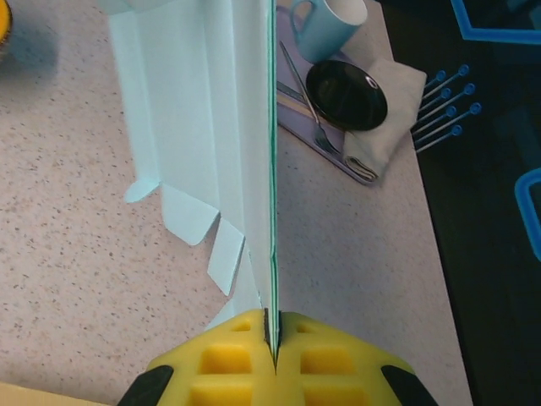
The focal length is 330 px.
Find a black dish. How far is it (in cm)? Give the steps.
Position in the image: (344, 95)
Opposite edges: (309, 70), (382, 122)
Size in pixels = sqrt((382 - 309)^2 + (122 - 70)^2) = 90 px
True size ≈ 14.9 cm
Distance from the camera = focal length * true size / size in pixels = 330 * 14.9 / 90 = 54.6 cm
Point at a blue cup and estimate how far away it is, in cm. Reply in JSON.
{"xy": [333, 20], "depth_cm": 48.3}
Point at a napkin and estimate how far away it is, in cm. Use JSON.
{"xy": [368, 150], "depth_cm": 53.2}
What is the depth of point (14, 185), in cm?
33.9
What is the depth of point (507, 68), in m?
0.49
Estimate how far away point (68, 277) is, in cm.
33.6
